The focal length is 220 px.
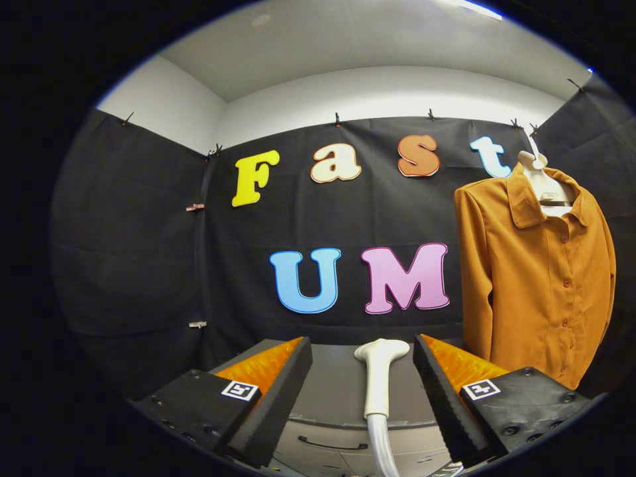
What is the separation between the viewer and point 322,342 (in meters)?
0.898

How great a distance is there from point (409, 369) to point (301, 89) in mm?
1714

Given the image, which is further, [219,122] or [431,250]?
[219,122]

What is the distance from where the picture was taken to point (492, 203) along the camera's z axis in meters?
0.293

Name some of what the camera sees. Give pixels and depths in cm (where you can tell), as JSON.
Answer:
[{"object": "grey table", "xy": [334, 390], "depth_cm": 27.5}, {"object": "orange-brown buttoned shirt", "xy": [536, 278], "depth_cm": 22.3}, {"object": "white hanger", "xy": [542, 175]}, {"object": "dark handle", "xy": [326, 445]}]

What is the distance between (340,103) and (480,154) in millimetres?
832

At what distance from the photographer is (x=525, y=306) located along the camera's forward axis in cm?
22.3

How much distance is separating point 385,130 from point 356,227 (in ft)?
1.887

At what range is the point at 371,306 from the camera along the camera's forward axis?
33.64 inches

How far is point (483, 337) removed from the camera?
251mm

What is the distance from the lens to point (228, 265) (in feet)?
3.380

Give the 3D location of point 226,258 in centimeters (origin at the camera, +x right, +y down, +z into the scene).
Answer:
(-47.4, 10.6, 103.8)

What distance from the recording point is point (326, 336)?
89.7 centimetres

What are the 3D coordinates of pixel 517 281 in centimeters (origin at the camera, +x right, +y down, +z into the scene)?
(32.5, 8.1, 24.1)

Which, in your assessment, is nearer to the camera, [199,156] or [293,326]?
[293,326]

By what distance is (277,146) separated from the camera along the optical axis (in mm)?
1052

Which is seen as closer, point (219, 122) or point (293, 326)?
point (293, 326)

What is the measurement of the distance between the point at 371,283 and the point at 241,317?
69.4cm
